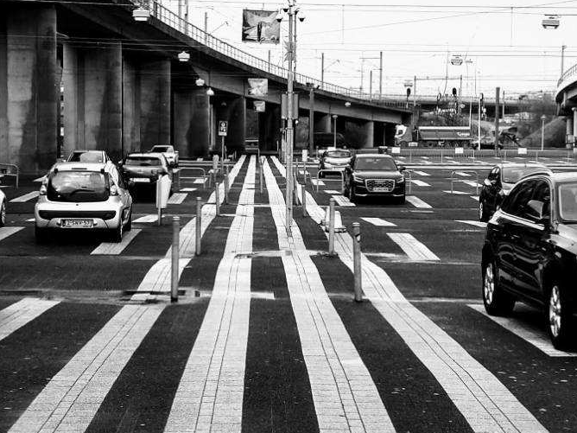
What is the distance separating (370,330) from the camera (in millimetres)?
11344

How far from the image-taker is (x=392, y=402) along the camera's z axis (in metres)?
7.73

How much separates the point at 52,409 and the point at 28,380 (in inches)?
42.1

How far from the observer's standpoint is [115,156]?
64538mm

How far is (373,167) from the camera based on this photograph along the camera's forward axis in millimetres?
36942

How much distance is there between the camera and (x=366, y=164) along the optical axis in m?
37.2

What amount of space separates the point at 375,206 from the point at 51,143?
820 inches

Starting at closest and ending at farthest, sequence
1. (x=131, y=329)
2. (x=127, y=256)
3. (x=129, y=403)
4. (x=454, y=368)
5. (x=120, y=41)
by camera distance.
(x=129, y=403) → (x=454, y=368) → (x=131, y=329) → (x=127, y=256) → (x=120, y=41)

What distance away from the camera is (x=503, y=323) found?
12.0 meters

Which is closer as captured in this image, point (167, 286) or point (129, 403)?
point (129, 403)

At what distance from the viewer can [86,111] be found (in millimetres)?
64880

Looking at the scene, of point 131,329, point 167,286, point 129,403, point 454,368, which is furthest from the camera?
point 167,286

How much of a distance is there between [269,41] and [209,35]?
155ft

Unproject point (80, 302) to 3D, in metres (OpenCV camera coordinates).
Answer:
(-2.66, 1.09, 13.67)

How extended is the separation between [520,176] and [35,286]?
15.9m

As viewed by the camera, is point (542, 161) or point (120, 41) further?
point (542, 161)

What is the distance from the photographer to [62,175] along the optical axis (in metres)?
21.8

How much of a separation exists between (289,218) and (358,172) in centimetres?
1200

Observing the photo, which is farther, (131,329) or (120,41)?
(120,41)

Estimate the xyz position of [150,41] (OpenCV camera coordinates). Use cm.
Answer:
(-865, -1096, 6699)

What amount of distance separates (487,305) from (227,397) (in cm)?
562

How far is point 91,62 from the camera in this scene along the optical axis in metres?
63.9

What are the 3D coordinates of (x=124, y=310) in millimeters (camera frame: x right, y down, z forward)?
(-1960, 1127, 12796)
